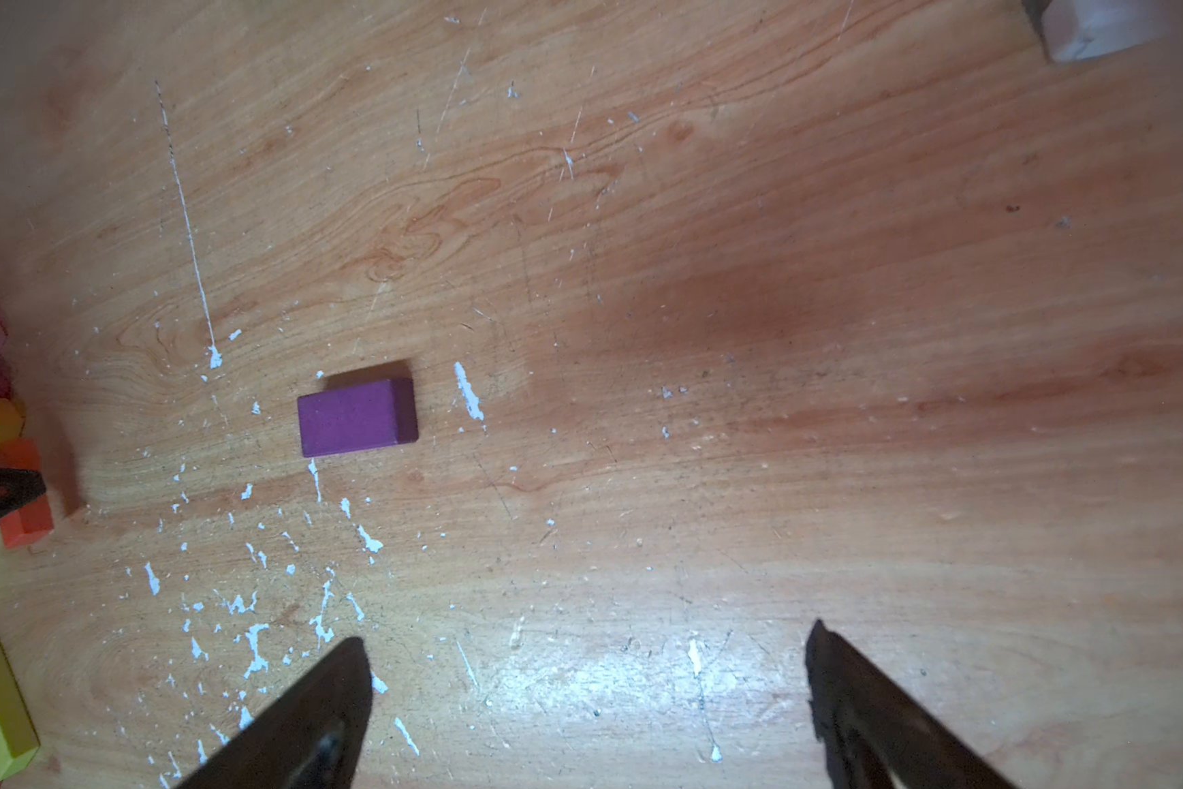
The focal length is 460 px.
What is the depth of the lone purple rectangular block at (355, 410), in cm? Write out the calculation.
Real span ≈ 2.9 cm
Opposite edges: (352, 386), (362, 450)
Span in pixels = √((362 - 352)² + (450 - 386)²) = 65 px
Depth = focal length × real span / span in pixels = 460 × 2.9 / 65 = 20.5 cm
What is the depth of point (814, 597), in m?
0.162
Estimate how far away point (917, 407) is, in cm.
15.2
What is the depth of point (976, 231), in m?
0.148
